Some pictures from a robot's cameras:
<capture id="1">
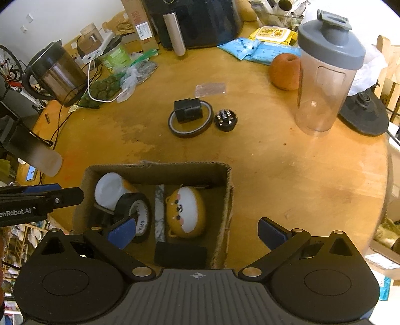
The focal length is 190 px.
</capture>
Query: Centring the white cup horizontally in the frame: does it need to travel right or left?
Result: Right
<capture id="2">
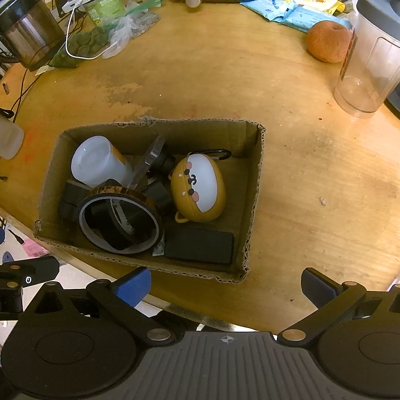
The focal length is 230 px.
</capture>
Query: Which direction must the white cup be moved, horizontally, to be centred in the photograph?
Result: Right
